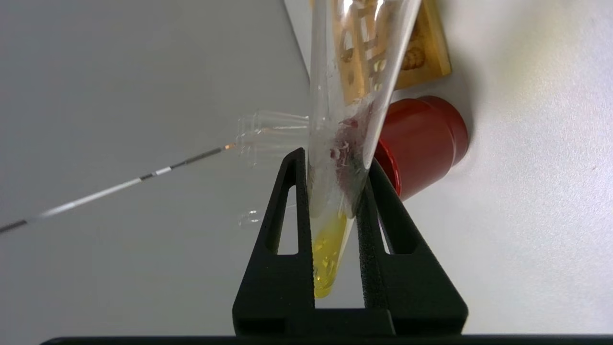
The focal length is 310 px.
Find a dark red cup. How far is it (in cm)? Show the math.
Location: (422, 146)
Edges: (396, 102), (442, 177)
Apparent size = sqrt((442 - 396)**2 + (177 - 102)**2) = 88 px
Real size ~ 7.2 cm
Depth = focal length * real size / apparent size = 310 * 7.2 / 88 = 25.4 cm
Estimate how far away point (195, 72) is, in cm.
37.5
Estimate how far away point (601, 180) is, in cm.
19.2
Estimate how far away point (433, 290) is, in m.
0.070
